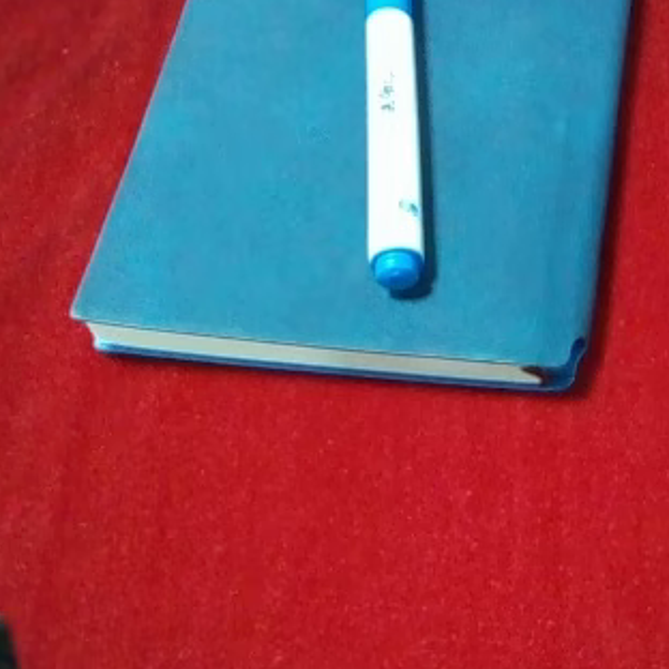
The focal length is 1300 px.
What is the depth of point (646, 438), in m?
0.374
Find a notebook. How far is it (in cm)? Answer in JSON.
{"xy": [247, 174], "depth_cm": 40.9}
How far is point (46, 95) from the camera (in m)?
0.450
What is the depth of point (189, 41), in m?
0.439
